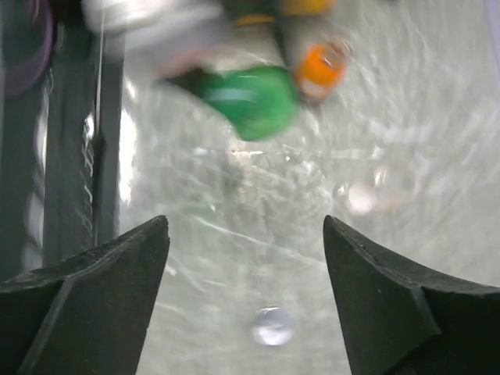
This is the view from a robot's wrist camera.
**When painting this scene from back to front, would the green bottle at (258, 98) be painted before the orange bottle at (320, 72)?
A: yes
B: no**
B

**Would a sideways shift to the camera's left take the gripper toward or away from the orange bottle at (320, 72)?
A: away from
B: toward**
A

